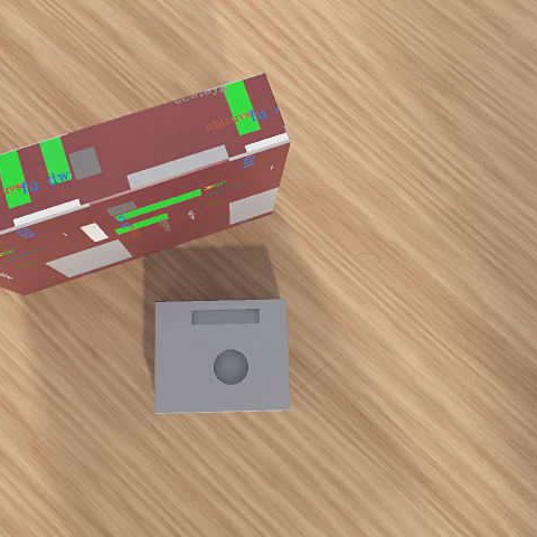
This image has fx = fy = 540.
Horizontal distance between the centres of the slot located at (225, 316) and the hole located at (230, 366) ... 26 mm
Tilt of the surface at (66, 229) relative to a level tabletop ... 90 degrees
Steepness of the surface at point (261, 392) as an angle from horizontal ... 0 degrees
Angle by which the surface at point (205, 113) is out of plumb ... 90 degrees
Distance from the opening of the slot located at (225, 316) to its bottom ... 6 mm
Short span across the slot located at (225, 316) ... 8 mm
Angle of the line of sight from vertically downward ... 12 degrees
